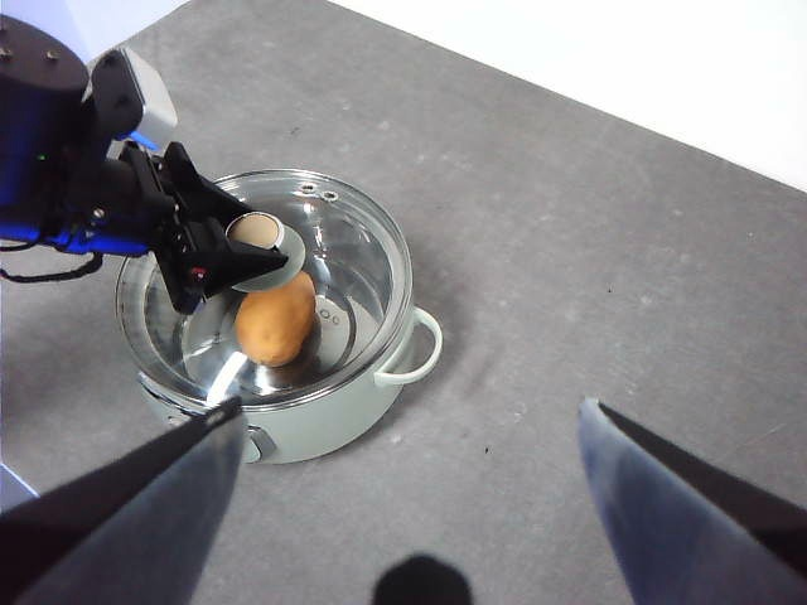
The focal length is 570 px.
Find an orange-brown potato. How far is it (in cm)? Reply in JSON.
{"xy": [275, 318], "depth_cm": 49.1}
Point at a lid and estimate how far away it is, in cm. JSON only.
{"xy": [357, 265], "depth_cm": 56.0}
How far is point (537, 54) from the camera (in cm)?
81.3
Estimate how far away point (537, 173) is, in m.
0.74
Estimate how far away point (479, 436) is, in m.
0.55
